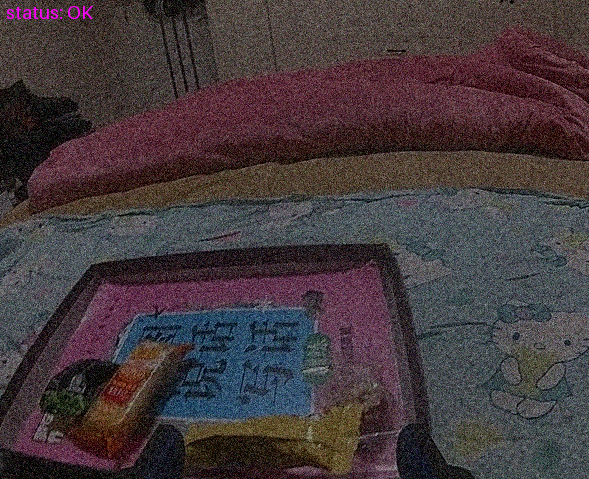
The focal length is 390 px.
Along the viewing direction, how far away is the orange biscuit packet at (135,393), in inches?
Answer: around 9.0 in
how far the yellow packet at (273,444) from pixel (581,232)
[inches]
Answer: around 17.5 in
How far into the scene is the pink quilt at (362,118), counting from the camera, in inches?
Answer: around 26.6 in
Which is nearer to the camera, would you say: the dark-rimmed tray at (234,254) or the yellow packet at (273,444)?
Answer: the yellow packet
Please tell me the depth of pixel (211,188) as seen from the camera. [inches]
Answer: around 23.6 in
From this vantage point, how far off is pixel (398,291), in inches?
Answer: around 11.9 in
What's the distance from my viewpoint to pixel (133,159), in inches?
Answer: around 26.2 in
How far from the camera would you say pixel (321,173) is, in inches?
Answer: around 23.7 in
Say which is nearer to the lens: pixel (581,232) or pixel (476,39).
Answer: pixel (581,232)
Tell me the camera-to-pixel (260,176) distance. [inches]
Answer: around 24.0 in
